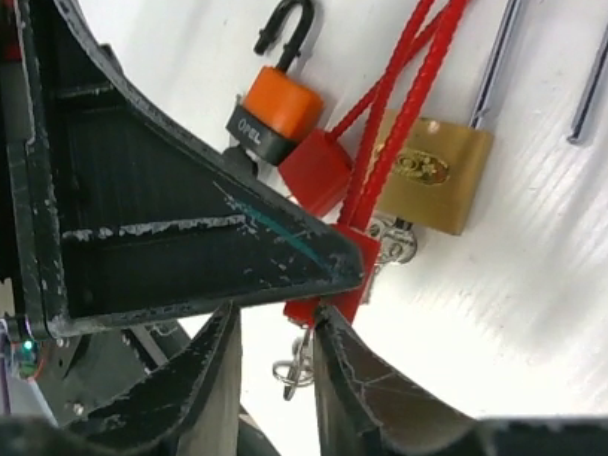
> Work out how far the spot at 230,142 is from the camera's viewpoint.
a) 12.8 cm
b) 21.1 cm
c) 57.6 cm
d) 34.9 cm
d
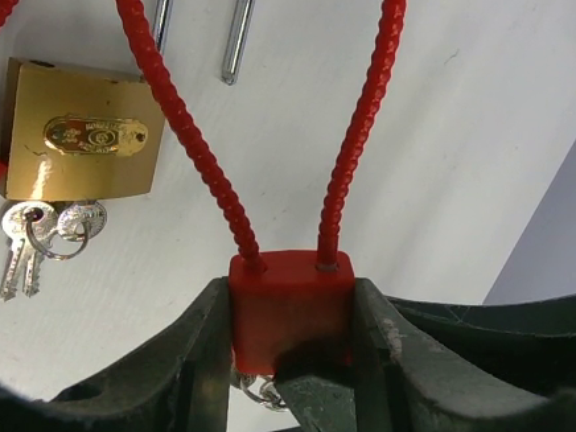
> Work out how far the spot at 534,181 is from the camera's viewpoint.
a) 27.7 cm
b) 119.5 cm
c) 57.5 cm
c
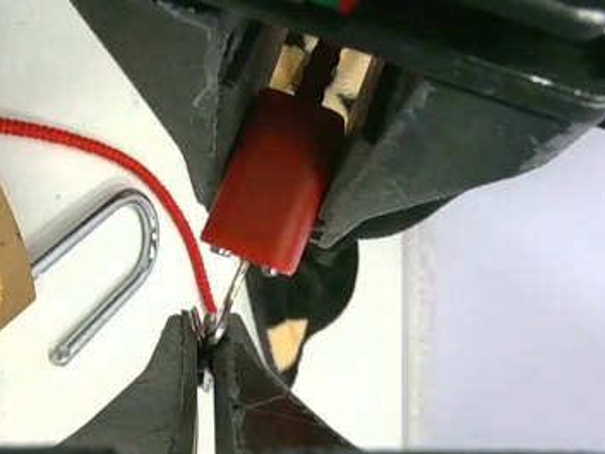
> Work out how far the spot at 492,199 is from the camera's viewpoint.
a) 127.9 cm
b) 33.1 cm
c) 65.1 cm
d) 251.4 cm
c
